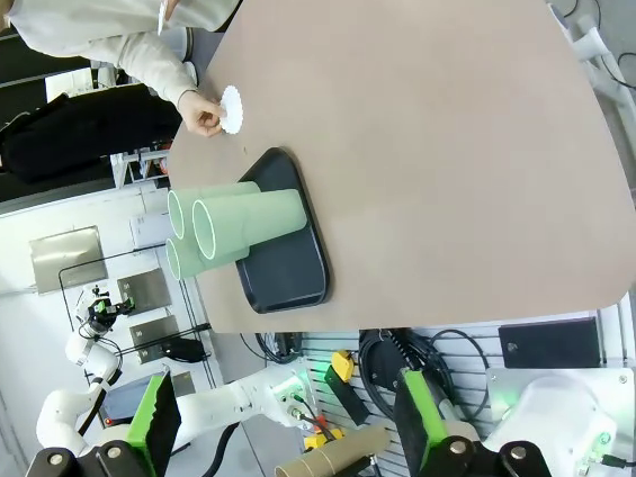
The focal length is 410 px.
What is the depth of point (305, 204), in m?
0.61
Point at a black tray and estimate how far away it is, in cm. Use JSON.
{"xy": [284, 275], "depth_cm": 73.9}
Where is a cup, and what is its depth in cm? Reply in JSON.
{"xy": [229, 224], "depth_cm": 54.6}
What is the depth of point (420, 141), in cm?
39.5
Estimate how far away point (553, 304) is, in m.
0.30
